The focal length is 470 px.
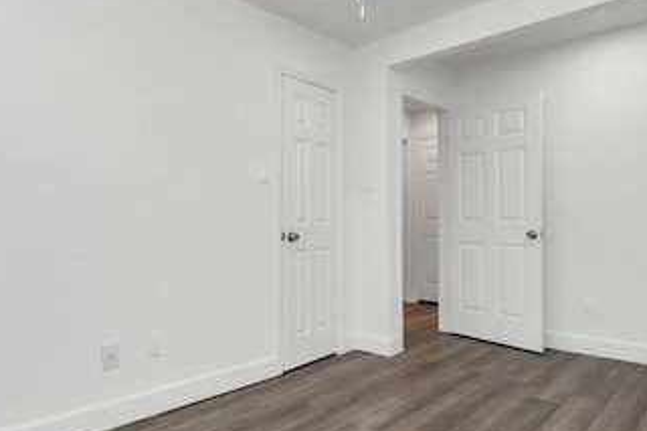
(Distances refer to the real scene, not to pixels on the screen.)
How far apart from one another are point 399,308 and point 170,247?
1985 millimetres

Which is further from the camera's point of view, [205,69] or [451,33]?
[451,33]

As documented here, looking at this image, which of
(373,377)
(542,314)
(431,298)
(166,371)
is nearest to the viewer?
(166,371)

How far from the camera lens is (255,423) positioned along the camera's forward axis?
250 centimetres

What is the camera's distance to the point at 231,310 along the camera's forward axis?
3026 millimetres

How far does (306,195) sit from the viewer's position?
11.7 ft

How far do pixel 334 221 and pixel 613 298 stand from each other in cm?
224

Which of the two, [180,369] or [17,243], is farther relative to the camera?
[180,369]

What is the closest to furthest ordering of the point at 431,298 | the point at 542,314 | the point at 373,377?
the point at 373,377 → the point at 542,314 → the point at 431,298

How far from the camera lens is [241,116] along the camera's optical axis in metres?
3.10

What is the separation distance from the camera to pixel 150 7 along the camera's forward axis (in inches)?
103

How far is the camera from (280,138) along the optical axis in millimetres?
3355

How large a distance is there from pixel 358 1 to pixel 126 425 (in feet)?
9.72

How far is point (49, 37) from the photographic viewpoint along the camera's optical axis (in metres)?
2.22

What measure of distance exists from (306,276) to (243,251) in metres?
0.65

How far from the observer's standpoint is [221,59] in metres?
2.99

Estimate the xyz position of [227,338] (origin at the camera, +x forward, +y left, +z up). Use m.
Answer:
(3.00, 0.63, -0.80)

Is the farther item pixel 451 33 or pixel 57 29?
pixel 451 33

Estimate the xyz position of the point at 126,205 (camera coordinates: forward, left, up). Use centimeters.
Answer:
(251, 110, 6)

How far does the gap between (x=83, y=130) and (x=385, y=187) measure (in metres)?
2.26

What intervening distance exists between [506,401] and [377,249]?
4.70ft

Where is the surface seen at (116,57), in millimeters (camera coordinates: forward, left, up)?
(2473, 1139, 860)

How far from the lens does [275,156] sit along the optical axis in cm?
332
